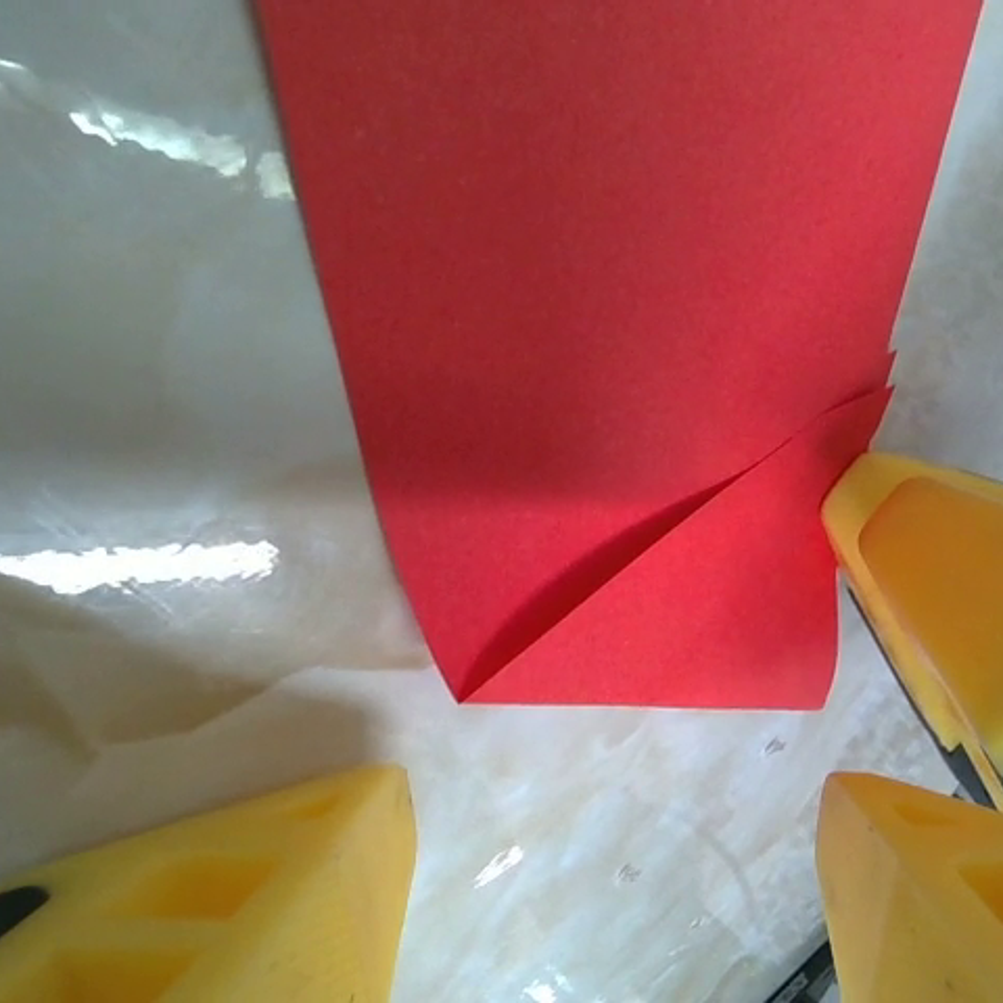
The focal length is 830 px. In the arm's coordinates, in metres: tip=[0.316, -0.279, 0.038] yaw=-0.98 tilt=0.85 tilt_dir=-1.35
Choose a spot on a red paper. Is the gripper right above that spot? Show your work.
Red paper: pixel (613, 230)
Spot straight below the gripper: (493, 697)
Gap right in the picture ≈ 0.023 m
Gap up in the picture ≈ 0.053 m
Picture right, in the arm's axes = (cos(yaw), sin(yaw)) = (cos(-0.98), sin(-0.98)) = (0.557, -0.830)
Picture up, in the arm's axes = (-sin(yaw), cos(yaw)) = (0.830, 0.557)
Move = gap right × picture right + gap up × picture up = 0.023 × (0.557, -0.830) + 0.053 × (0.830, 0.557) = (0.057, 0.010) m
Target = tip + move = (0.316, -0.279) + (0.057, 0.010) = (0.373, -0.269) m
Length of the move = √(0.057² + 0.010²) = 0.058 m
Lined up (within 0.02 m)? 0.058 ≥ 0.02, so no
